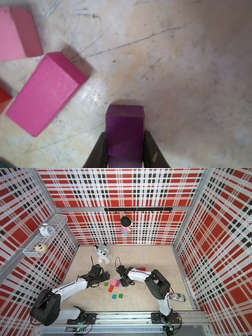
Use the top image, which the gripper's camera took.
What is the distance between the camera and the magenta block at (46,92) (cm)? 8 cm
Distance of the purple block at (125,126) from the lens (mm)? 80 mm
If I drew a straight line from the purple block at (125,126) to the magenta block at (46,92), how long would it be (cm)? 6 cm
